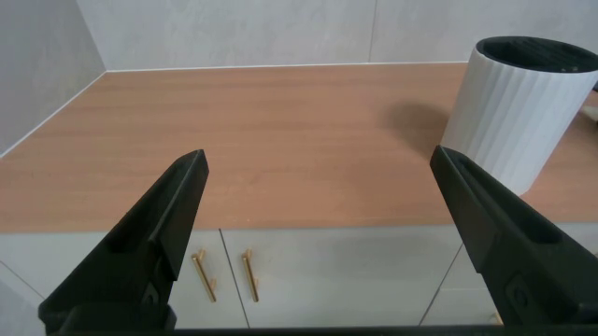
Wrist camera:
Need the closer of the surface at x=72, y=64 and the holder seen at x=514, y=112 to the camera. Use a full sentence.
In this photo, of the surface at x=72, y=64 and the holder seen at x=514, y=112, the one closer to the camera is the holder seen at x=514, y=112.
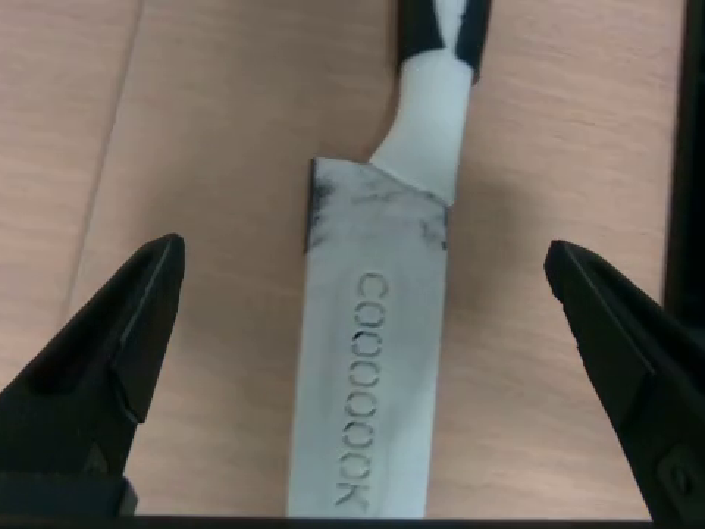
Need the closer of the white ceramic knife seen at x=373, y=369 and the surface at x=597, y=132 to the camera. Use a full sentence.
In this photo, of the white ceramic knife seen at x=373, y=369 and the surface at x=597, y=132, the one closer to the camera is the white ceramic knife seen at x=373, y=369.
